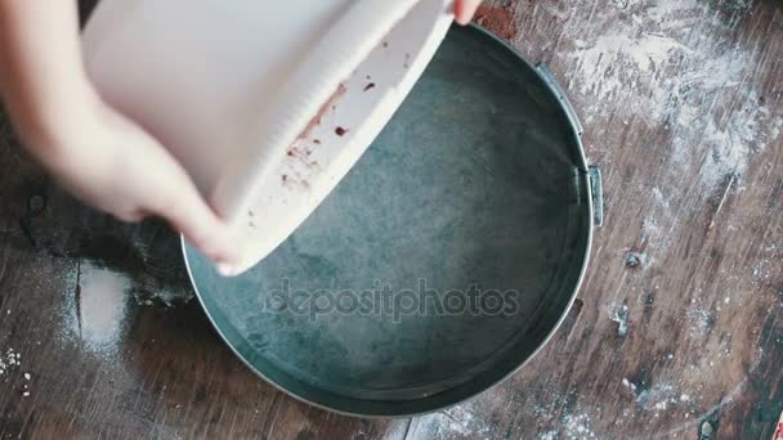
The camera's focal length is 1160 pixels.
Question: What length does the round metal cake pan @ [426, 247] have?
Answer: 24.5 cm

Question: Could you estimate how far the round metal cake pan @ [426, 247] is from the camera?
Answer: 70.9 cm

